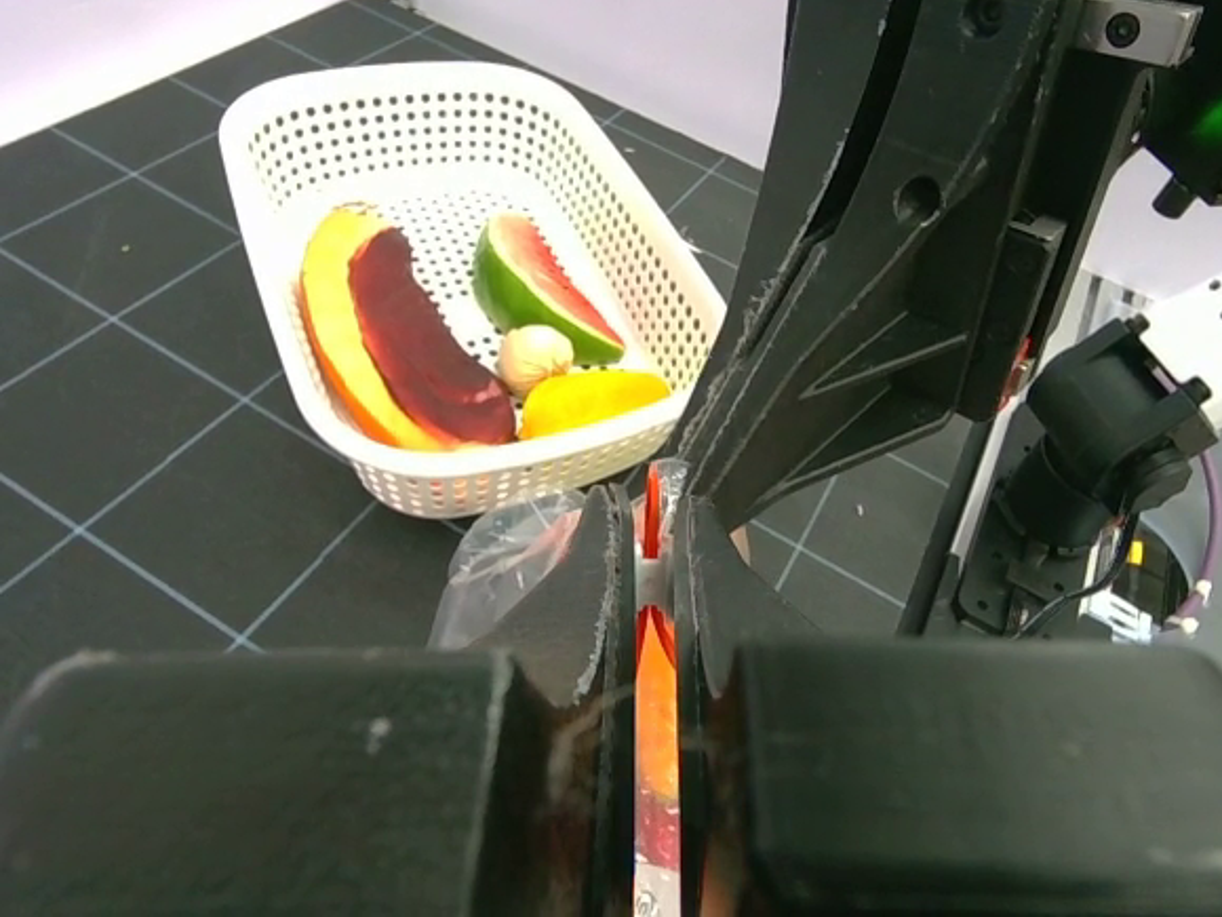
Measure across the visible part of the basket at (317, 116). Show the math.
Physical size ≈ 24.4 cm
Opposite edges: (269, 328), (664, 215)
Size in the image = √((664 − 269)² + (328 − 215)²) = 411 px
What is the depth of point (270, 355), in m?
0.510
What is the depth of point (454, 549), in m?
0.449
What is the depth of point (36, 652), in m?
0.375
